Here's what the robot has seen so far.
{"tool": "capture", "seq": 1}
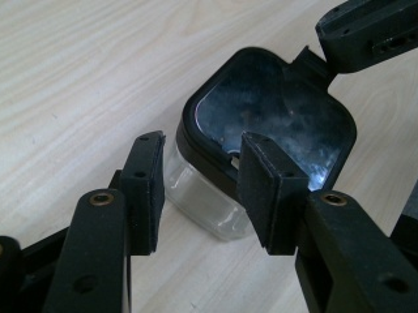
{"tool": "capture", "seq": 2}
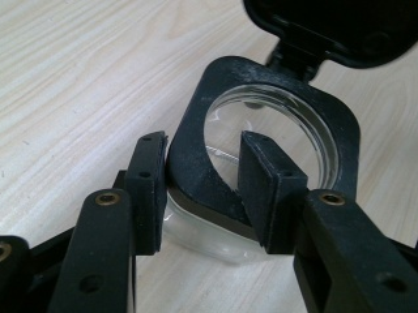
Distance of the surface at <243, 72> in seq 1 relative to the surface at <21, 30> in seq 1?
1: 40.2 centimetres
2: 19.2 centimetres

2

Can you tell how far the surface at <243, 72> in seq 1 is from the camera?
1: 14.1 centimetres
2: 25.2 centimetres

1

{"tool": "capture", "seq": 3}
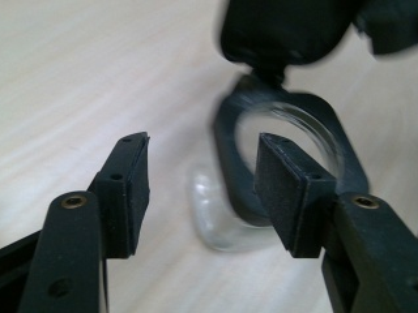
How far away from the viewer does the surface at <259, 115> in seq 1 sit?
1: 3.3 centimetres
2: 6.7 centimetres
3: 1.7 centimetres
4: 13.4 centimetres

4

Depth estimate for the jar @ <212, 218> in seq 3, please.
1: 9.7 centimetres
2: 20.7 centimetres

2

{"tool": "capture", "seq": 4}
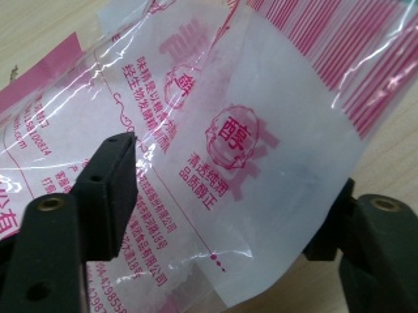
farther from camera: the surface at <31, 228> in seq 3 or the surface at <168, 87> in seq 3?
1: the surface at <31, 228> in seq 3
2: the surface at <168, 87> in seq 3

2

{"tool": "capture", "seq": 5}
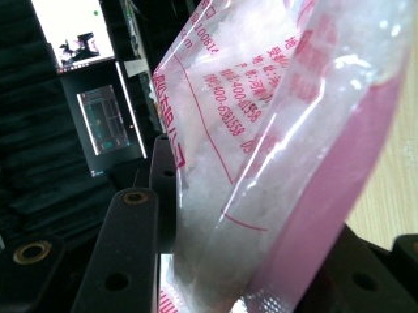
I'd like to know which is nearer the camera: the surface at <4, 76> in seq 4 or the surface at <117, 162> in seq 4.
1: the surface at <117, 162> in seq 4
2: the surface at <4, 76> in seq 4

1

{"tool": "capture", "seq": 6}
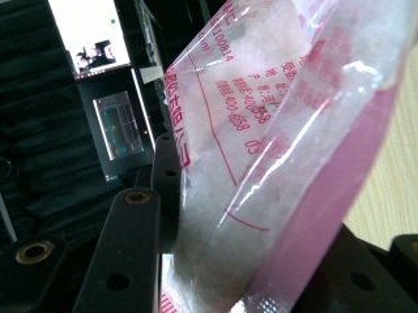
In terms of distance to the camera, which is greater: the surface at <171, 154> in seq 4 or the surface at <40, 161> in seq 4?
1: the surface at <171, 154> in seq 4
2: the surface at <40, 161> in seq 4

2

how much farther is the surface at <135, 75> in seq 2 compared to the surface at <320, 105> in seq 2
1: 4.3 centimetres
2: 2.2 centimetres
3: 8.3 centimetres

3

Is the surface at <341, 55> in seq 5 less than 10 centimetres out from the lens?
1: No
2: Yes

2

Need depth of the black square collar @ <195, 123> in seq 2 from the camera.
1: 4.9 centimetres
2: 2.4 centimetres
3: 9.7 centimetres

3

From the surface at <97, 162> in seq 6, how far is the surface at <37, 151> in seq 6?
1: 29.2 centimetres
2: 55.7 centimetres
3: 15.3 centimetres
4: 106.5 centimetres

2

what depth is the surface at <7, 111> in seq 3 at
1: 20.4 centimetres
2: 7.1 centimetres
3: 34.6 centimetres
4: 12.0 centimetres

1

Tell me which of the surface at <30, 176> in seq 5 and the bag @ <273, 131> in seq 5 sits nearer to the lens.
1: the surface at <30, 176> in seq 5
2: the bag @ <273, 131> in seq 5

2

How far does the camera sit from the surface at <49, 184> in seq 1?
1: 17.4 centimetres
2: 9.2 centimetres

1

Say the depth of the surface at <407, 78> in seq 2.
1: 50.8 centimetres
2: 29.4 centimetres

2

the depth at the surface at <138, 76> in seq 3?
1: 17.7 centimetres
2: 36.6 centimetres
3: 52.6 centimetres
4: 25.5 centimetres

4

